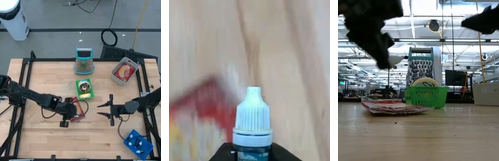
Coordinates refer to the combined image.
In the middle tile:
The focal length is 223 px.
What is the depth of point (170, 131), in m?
0.183
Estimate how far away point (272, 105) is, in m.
0.201
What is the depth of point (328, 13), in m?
0.221
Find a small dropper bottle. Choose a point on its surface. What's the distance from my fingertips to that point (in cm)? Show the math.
Where the fingertips would meet: at (248, 150), depth ≈ 11.0 cm
Small dropper bottle: at (251, 151), depth ≈ 9.2 cm
Forward = object depth - fingertip depth = 9.2 - 11.0 = -1.8 cm
Right of the fingertips ≈ 0.0 cm
Down from the fingertips ≈ -0.3 cm
Distance = sqrt(forward^2 + right^2 + down^2) = sqrt((-1.8)^2 + 0.0^2 + (-0.3)^2) = 1.8 cm
